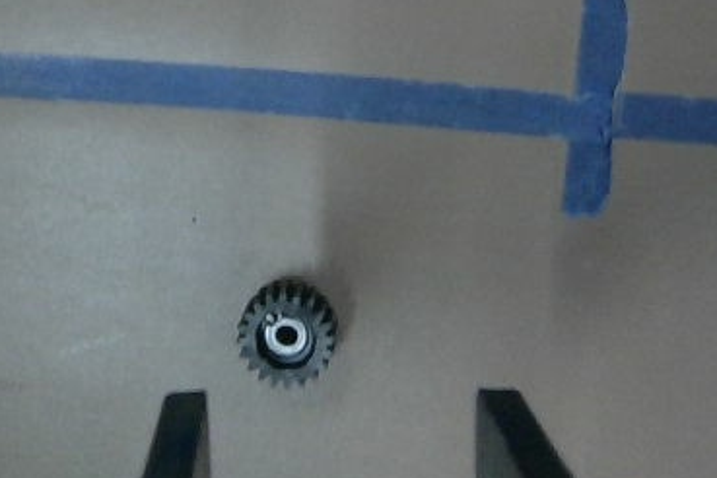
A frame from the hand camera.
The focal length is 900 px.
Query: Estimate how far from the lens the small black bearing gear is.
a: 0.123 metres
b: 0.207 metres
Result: b
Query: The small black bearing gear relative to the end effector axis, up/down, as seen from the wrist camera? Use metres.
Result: up: 0.005 metres
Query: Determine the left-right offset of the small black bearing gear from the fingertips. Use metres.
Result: left: 0.008 metres
